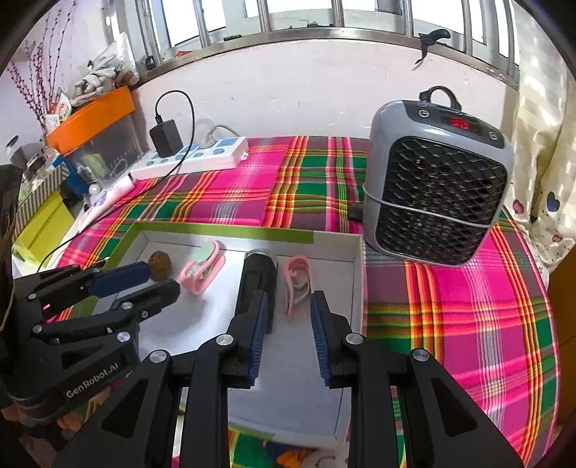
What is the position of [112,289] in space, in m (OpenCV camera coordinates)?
(-0.131, 0.036, 0.126)

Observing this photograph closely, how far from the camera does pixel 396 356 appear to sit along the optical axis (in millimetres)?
68

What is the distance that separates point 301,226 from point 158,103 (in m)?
0.507

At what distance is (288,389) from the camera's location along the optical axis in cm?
12.6

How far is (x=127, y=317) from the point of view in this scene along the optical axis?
0.092 m

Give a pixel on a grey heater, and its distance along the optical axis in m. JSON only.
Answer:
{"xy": [437, 196], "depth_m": 0.122}

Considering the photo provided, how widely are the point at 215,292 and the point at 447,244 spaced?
0.648 ft

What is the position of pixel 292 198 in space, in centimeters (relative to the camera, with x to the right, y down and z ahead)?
(0.7, -5.0, 25.4)

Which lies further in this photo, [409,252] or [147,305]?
[409,252]

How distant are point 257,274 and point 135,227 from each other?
16.3 centimetres

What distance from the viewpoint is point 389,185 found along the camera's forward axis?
13.5 cm

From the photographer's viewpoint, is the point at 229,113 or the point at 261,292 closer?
the point at 261,292

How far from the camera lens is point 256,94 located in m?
0.384

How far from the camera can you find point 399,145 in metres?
0.114

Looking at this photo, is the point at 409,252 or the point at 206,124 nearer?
the point at 409,252

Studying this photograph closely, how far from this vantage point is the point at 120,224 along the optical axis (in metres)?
0.278

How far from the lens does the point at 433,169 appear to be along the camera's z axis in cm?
11.1

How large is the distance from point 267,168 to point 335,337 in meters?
0.283
